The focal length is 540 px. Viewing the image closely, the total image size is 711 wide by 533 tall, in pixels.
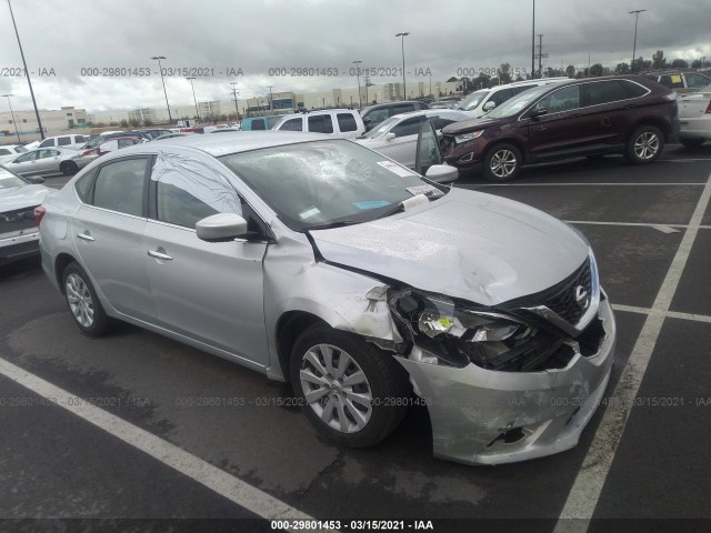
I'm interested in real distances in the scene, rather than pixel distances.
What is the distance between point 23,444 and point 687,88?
18.2m

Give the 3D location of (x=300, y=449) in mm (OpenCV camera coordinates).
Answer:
(-297, 986, 2939)

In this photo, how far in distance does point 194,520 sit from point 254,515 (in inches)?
10.8

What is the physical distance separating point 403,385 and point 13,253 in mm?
5963

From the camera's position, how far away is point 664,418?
2.91 meters

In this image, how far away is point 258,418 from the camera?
3.27 meters

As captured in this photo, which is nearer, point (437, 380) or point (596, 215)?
point (437, 380)

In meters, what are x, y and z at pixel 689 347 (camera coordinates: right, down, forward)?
(2.21, 0.53, 3.60)

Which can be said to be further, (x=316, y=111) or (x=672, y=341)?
(x=316, y=111)

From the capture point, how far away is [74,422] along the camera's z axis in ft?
11.1

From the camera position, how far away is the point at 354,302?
2.59 meters

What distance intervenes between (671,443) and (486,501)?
103 cm

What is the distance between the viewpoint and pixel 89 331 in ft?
15.1

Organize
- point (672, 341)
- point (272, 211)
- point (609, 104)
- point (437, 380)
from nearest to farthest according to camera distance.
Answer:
point (437, 380), point (272, 211), point (672, 341), point (609, 104)

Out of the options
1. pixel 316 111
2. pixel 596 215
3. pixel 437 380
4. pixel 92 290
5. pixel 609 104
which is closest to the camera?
pixel 437 380

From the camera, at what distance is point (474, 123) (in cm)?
1028

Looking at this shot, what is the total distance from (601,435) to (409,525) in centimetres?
116

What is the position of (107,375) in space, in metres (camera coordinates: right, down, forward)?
(-1.80, 0.80, 3.96)

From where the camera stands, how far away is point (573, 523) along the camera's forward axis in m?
2.29

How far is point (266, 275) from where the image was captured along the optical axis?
2992 millimetres

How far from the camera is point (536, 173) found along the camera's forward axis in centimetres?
1117

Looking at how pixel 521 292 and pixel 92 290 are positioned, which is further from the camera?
pixel 92 290

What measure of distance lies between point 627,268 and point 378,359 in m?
3.68
